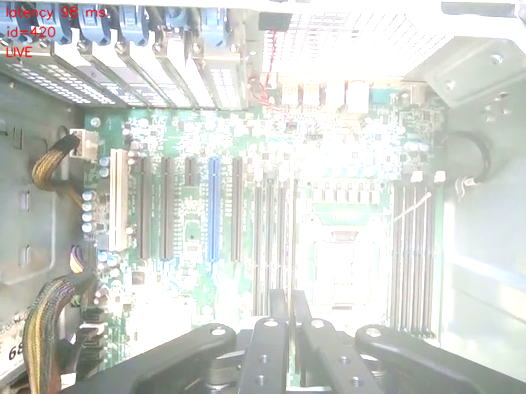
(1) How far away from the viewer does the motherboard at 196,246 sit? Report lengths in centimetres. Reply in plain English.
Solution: 28.7 centimeters.
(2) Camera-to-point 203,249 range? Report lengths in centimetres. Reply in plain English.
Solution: Roughly 28.7 centimeters.
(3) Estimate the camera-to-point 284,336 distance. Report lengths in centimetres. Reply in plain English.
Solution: About 9.9 centimeters.
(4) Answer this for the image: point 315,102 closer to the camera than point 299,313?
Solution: no
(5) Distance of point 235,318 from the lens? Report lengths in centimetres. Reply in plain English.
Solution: Somewhere near 28.9 centimeters.
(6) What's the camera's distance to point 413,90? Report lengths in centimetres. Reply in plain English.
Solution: 26.5 centimeters.
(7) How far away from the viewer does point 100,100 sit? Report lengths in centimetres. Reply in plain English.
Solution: Point 100,100 sits about 26.2 centimeters away.
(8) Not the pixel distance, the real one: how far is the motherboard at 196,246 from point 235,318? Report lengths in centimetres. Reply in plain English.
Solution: 7.3 centimeters or so.
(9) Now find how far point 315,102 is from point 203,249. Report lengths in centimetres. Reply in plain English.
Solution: Roughly 16.0 centimeters.
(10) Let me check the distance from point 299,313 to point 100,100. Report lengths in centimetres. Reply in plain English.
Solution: Roughly 23.8 centimeters in a straight line.
